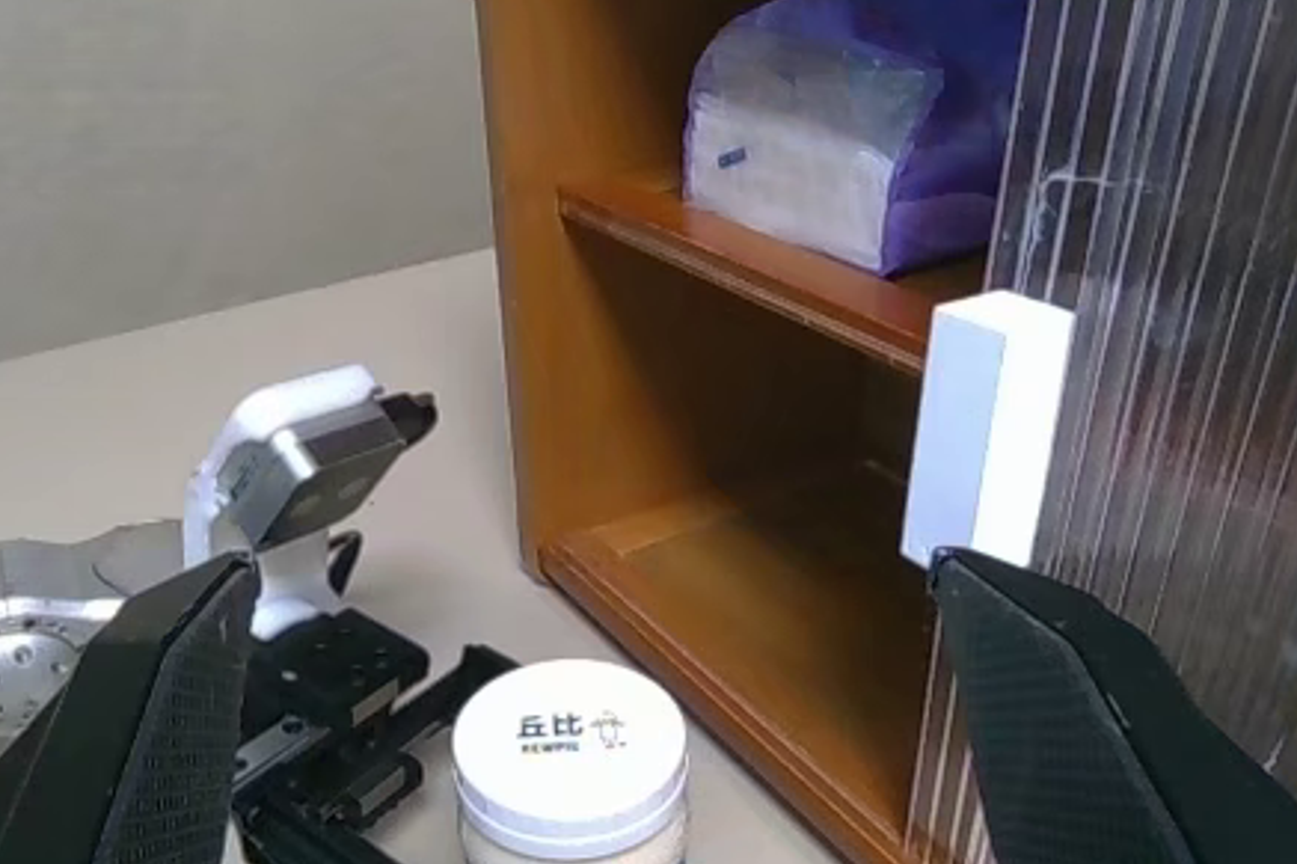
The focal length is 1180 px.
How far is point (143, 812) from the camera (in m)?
0.08
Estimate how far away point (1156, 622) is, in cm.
20.5
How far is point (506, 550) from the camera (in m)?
0.46
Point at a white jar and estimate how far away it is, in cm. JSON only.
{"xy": [571, 746], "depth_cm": 24.9}
